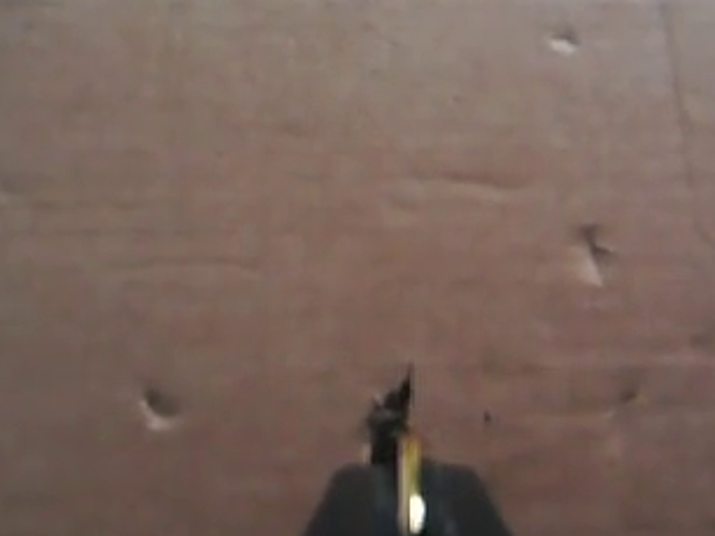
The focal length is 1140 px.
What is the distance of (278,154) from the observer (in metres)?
0.163

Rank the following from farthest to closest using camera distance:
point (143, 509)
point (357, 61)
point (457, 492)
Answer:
1. point (357, 61)
2. point (143, 509)
3. point (457, 492)

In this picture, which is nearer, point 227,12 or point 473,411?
point 473,411

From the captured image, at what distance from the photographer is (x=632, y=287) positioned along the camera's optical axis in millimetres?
154

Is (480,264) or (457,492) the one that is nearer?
(457,492)

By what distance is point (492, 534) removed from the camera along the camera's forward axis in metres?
0.100

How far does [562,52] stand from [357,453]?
0.215 feet

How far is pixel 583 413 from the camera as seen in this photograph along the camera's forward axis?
0.148 m

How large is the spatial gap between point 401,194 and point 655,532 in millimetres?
56

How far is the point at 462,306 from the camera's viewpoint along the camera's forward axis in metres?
0.154

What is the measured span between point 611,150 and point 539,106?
12 millimetres

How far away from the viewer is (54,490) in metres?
0.148

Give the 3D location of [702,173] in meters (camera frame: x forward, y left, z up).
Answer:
(0.159, -0.048, 0.013)

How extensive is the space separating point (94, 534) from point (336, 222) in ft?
0.168

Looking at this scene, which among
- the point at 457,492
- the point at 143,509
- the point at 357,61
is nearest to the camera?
the point at 457,492

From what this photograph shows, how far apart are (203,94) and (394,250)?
0.122 ft

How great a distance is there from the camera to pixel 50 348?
15.5 cm

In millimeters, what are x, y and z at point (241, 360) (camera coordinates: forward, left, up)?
(153, 15, -12)

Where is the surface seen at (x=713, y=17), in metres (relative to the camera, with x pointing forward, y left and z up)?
(0.167, -0.052, 0.037)

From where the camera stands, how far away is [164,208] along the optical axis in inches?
6.35

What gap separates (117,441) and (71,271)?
25mm

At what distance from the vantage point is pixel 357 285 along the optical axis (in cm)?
15.6
